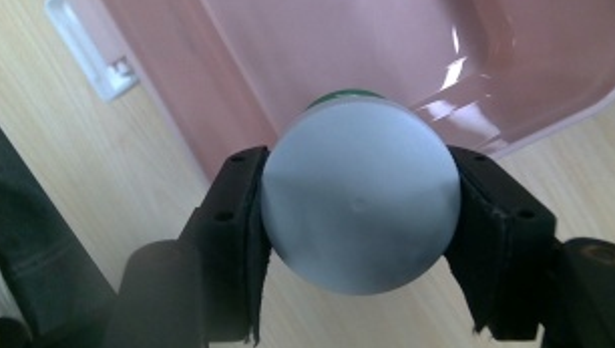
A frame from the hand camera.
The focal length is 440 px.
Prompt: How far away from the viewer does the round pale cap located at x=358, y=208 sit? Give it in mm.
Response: 79

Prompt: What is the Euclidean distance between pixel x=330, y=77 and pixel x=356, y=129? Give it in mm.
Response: 198

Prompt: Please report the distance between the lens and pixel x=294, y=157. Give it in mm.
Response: 81

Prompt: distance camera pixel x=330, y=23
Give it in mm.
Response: 261

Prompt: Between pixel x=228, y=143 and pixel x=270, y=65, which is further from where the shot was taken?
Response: pixel x=270, y=65

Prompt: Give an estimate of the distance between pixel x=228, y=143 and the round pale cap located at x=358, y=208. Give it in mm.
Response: 129

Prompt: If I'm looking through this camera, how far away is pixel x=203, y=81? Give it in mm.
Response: 207

